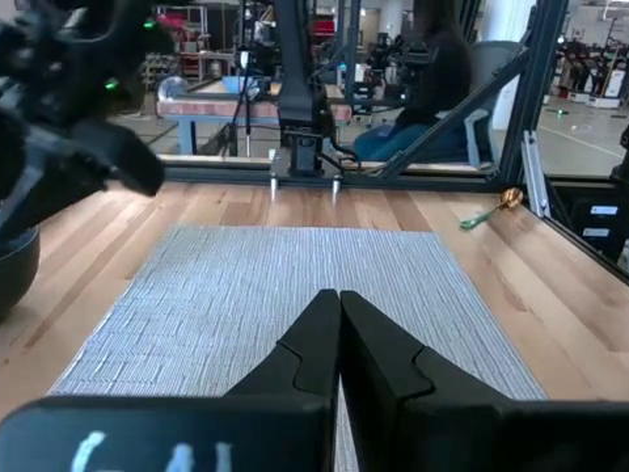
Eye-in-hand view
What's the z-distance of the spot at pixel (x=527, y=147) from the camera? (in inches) 28.4 in
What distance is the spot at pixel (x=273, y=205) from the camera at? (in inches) 26.1 in
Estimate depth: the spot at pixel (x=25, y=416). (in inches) 1.4 in
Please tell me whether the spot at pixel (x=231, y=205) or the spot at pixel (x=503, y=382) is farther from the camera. the spot at pixel (x=231, y=205)
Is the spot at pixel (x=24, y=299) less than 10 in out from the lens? no
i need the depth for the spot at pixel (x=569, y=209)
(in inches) 30.4 in
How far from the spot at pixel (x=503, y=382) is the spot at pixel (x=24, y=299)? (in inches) 17.3 in
